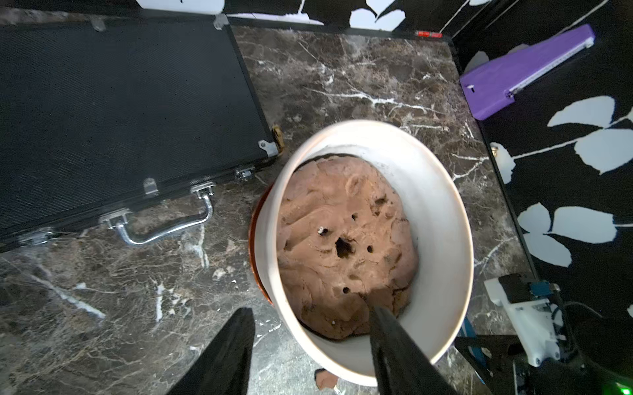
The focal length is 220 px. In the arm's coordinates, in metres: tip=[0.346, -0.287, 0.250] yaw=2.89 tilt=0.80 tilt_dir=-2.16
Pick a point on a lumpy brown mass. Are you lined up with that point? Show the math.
Lumpy brown mass: pixel (346, 251)
Going straight down, the gripper lands at: (284, 297)
Error right in the image ≈ 0.081 m
Error up in the image ≈ 0.029 m
Image right, in the arm's axes = (cos(yaw), sin(yaw)) = (cos(2.89), sin(2.89)) = (-0.969, 0.249)
Image up, in the arm's axes = (-sin(yaw), cos(yaw)) = (-0.249, -0.969)
Move = error right × image right + error up × image up = 0.081 × (-0.969, 0.249) + 0.029 × (-0.249, -0.969) = (-0.086, -0.008) m
Target = tip + move = (0.346, -0.287) + (-0.086, -0.008) = (0.260, -0.295) m
Distance to move = √((-0.086)² + (-0.008)²) = 0.086 m
Lined up (within 0.02 m)? 0.086 ≥ 0.02, so no
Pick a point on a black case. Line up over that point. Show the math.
Black case: pixel (128, 104)
Going straight down, the gripper lands at: (284, 297)
Error right in the image ≈ -0.158 m
Error up in the image ≈ 0.179 m
Image right, in the arm's axes = (cos(yaw), sin(yaw)) = (cos(2.89), sin(2.89)) = (-0.969, 0.249)
Image up, in the arm's axes = (-sin(yaw), cos(yaw)) = (-0.249, -0.969)
Move = error right × image right + error up × image up = -0.158 × (-0.969, 0.249) + 0.179 × (-0.249, -0.969) = (0.109, -0.213) m
Target = tip + move = (0.346, -0.287) + (0.109, -0.213) = (0.455, -0.500) m
Distance to move = √(0.109² + (-0.213)²) = 0.239 m
Lined up before the move (within 0.02 m)? 0.239 ≥ 0.02, so no
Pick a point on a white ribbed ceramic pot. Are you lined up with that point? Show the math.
White ribbed ceramic pot: pixel (409, 166)
Going straight down, the gripper lands at: (284, 297)
Error right in the image ≈ 0.143 m
Error up in the image ≈ 0.113 m
Image right, in the arm's axes = (cos(yaw), sin(yaw)) = (cos(2.89), sin(2.89)) = (-0.969, 0.249)
Image up, in the arm's axes = (-sin(yaw), cos(yaw)) = (-0.249, -0.969)
Move = error right × image right + error up × image up = 0.143 × (-0.969, 0.249) + 0.113 × (-0.249, -0.969) = (-0.167, -0.074) m
Target = tip + move = (0.346, -0.287) + (-0.167, -0.074) = (0.179, -0.361) m
Distance to move = √((-0.167)² + (-0.074)²) = 0.183 m
Lined up (within 0.02 m)? 0.183 ≥ 0.02, so no
